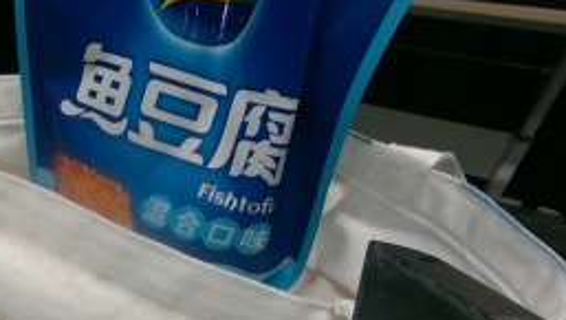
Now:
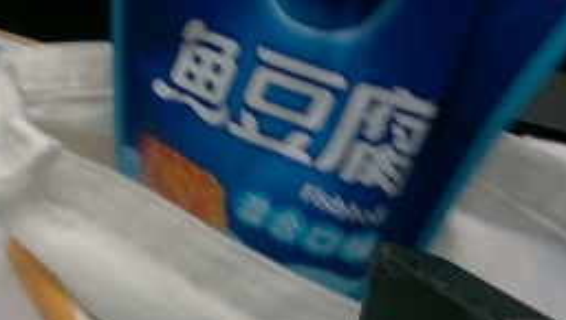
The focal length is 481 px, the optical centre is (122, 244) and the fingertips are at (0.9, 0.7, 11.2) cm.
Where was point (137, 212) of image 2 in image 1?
[44, 215]
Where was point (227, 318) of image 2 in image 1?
[134, 310]
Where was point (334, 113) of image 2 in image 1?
[218, 116]
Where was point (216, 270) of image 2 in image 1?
[120, 261]
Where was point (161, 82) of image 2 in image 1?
[69, 103]
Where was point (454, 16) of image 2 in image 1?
[304, 24]
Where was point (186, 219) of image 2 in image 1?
[89, 216]
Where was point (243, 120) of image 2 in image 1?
[141, 128]
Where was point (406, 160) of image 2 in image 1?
[281, 151]
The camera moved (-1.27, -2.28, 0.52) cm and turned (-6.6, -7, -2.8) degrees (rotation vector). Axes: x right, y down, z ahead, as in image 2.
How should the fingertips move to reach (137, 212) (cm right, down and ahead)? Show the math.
In image 1: (44, 215)
Lens distortion: small
Without the rotation = (44, 215) rotated by (6.6, 7, 2.8) degrees = (106, 157)
Shift in y = 157 - 212 = -55 px
Pixels from centre = 157 - 244 = -87 px
Depth = (focal length * move down - pixels from centre * move ahead) / shift = (481 * (-2.28) - (-87) * 0.52) / (-55) = (-1096.68 - (-45.24)) / (-55) = -1051.44 / (-55) = 19.1 cm
Right of the camera = (x - centre x) * depth / focal length = (137 - 122) * 19.1 / 481 = 0.6 cm
Down from the camera = (y - centre y) * depth / focal length = (212 - 244) * 19.1 / 481 = -1.3 cm
From the fingertips = (right, down, depth) - fingertips = (0.6, -1.3, 19.1) - (0.9, 0.7, 11.2) = (-0.3, -2.0, 7.9) cm
Is that point where the fingertips would close? no
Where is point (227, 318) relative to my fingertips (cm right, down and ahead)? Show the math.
In image 1: (134, 310)
Lens distortion: small
Without the rotation = (134, 310) rotated by (6.6, 7, 2.8) degrees = (191, 256)
Shift in y = 256 - 318 = -62 px
Pixels from centre = 256 - 244 = 12 px
Depth = (focal length * move down - pixels from centre * move ahead) / shift = (481 * (-2.28) - 12 * 0.52) / (-62) = (-1096.68 - 6.24) / (-62) = -1102.92 / (-62) = 17.8 cm
Right of the camera = (x - centre x) * depth / focal length = (227 - 122) * 17.8 / 481 = 3.9 cm
Down from the camera = (y - centre y) * depth / focal length = (318 - 244) * 17.8 / 481 = 2.7 cm
From the fingertips = (right, down, depth) - fingertips = (3.9, 2.7, 17.8) - (0.9, 0.7, 11.2) = (3.0, 2.0, 6.6) cm
Is that point where the fingertips would close? no
